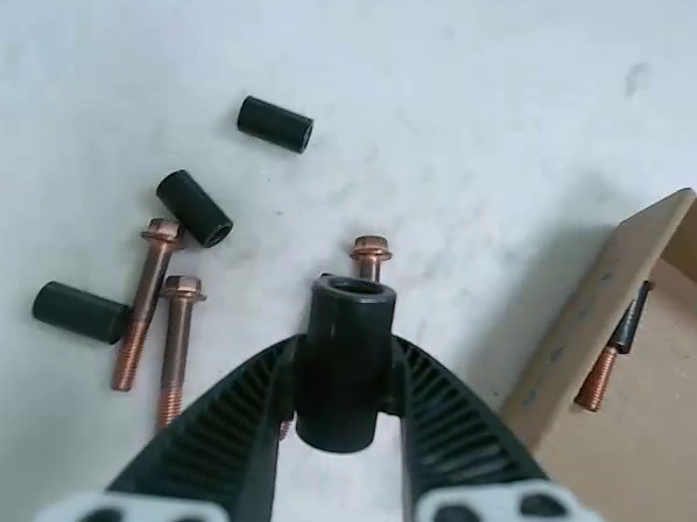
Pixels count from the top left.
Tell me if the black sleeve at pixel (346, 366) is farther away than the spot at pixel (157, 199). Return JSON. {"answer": false}
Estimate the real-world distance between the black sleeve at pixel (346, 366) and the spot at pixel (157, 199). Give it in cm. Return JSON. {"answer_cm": 17.2}
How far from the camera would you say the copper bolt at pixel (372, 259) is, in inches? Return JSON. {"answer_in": 9.7}
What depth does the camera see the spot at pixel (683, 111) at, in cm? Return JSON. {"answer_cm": 29.1}
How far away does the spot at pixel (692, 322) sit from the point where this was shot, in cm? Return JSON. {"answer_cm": 26.2}
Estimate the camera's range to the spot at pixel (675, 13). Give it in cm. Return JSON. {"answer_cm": 30.6}
